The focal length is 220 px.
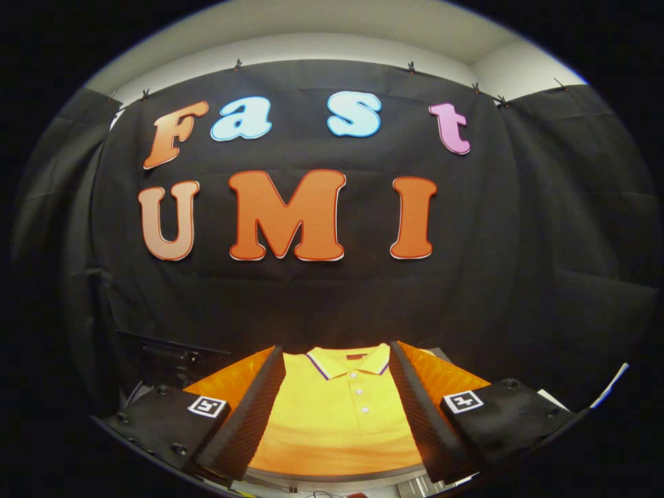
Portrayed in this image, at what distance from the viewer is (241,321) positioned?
762 mm

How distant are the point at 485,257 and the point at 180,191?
1.29 m

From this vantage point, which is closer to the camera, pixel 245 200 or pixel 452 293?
pixel 245 200

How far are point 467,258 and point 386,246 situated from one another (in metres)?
0.38

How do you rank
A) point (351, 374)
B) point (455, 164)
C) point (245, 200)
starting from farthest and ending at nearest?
point (455, 164) → point (245, 200) → point (351, 374)

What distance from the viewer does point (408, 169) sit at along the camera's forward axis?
0.76 metres

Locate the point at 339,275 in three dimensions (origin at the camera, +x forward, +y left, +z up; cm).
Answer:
(76.2, -2.5, -10.5)

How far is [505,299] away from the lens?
0.85 m

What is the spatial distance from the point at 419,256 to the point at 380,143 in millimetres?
508

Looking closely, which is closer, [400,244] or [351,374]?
[351,374]

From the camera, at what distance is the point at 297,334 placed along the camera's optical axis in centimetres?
78.4

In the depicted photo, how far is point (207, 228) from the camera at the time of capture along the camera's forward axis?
690 mm

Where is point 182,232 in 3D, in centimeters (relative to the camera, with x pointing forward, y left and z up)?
(68.1, 55.0, 7.4)

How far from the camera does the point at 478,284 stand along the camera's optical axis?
818 millimetres

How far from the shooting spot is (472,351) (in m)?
0.84

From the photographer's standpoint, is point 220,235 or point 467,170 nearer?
point 220,235

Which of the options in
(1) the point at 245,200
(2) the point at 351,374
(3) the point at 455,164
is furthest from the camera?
(3) the point at 455,164

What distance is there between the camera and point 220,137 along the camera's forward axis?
66.4 centimetres

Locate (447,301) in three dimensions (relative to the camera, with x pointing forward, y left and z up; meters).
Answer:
(0.803, -0.475, -0.248)

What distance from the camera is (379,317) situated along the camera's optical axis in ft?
2.59

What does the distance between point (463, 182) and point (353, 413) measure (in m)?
0.98

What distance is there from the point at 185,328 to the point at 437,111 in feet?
5.36

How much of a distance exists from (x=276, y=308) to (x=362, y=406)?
57.2cm
